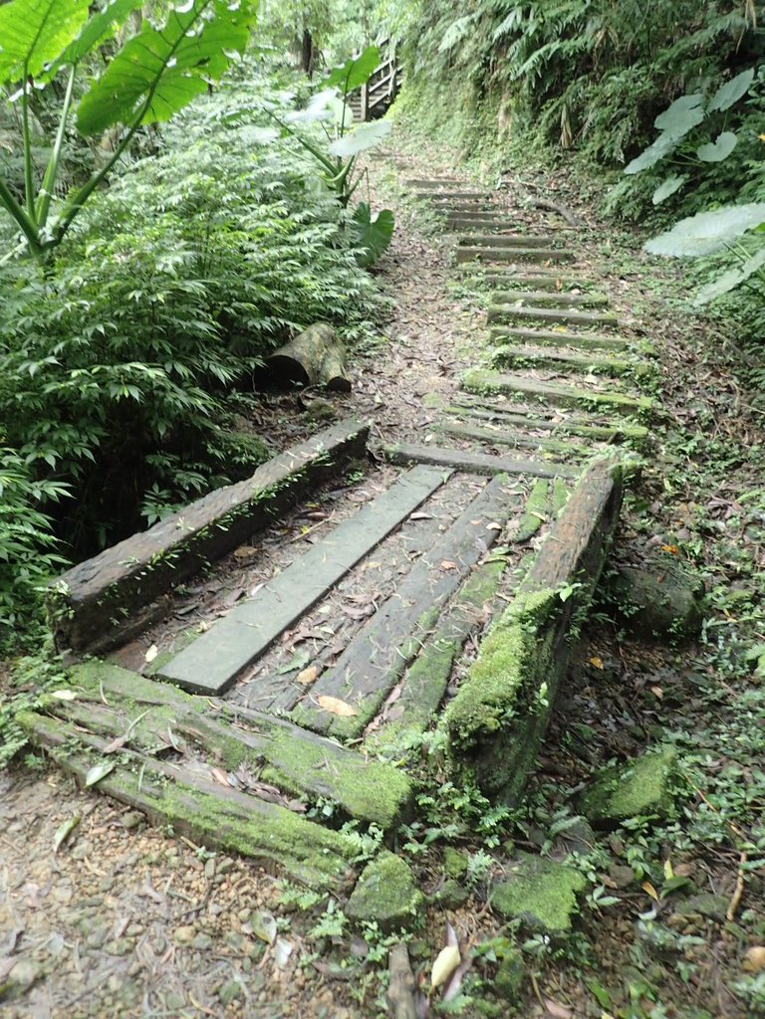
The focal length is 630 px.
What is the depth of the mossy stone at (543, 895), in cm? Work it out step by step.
Edges: (493, 885), (572, 915)
True size ≈ 26.5 cm
Size in pixels = √((572 - 493)² + (915 - 885)²) = 85 px
Distance = focal length × true size / size in pixels = 630 × 26.5 / 85 = 196.4 cm
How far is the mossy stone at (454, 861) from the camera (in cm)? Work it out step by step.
Edges: (455, 849), (455, 879)
True size ≈ 9.7 cm
Size in pixels = 879 - 849 = 30 px
Distance = focal length × true size / size in pixels = 630 × 9.7 / 30 = 203.7 cm
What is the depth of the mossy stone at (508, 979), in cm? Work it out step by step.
Edges: (519, 950), (501, 997)
True size ≈ 13.8 cm
Size in pixels = √((519 - 501)² + (997 - 950)²) = 50 px
Distance = focal length × true size / size in pixels = 630 × 13.8 / 50 = 173.9 cm
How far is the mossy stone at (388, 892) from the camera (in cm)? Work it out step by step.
Edges: (392, 853), (359, 921)
True size ≈ 22.0 cm
Size in pixels = √((392 - 359)² + (921 - 853)²) = 76 px
Distance = focal length × true size / size in pixels = 630 × 22.0 / 76 = 182.4 cm
